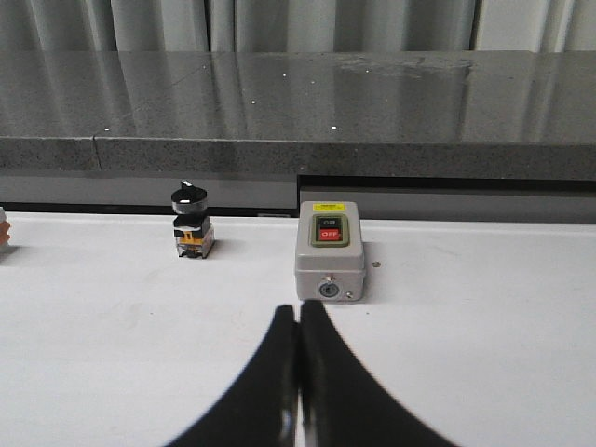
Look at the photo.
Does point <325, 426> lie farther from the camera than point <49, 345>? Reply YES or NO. NO
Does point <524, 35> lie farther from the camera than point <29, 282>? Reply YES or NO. YES
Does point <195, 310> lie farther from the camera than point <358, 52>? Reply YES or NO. NO
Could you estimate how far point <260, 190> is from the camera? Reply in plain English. Approximately 534 mm.
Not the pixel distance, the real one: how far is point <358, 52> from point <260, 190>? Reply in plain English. ~603 mm
